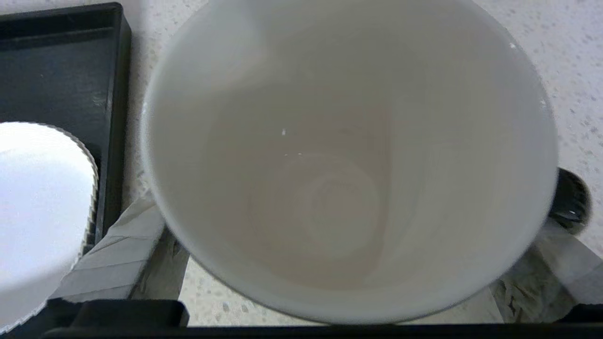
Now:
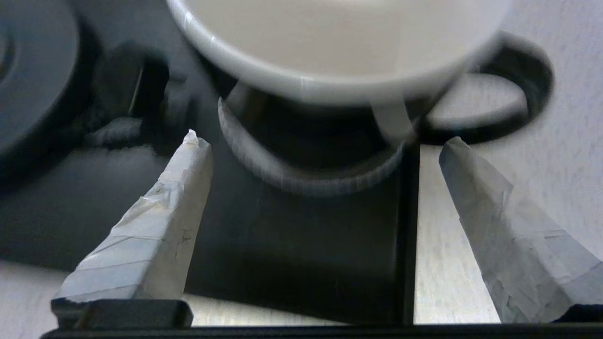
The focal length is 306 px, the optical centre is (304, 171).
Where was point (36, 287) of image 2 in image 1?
out of view
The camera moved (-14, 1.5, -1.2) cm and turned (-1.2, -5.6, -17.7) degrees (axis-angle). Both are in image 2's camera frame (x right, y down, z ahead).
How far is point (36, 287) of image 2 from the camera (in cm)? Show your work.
Match in image 1: out of view, so can't triangulate
Depth ≈ 14.6 cm
